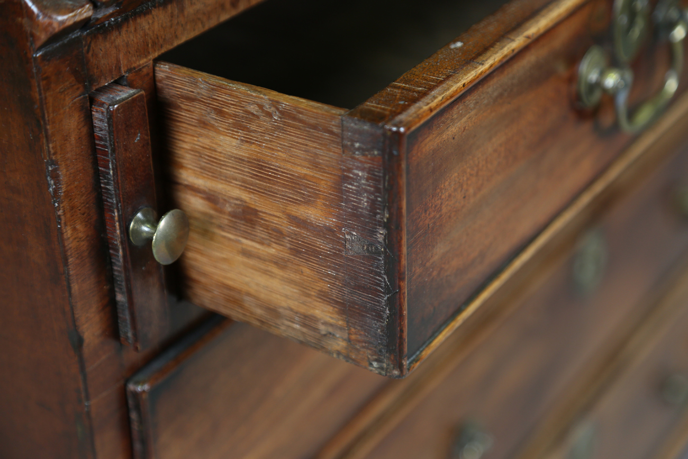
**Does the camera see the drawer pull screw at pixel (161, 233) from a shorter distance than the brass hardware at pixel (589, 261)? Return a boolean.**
true

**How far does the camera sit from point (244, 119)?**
37 centimeters

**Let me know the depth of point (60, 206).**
37 centimeters

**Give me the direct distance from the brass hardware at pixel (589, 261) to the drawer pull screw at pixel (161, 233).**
38 centimeters

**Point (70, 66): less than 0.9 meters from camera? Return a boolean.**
true

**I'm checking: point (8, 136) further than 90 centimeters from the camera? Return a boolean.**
false

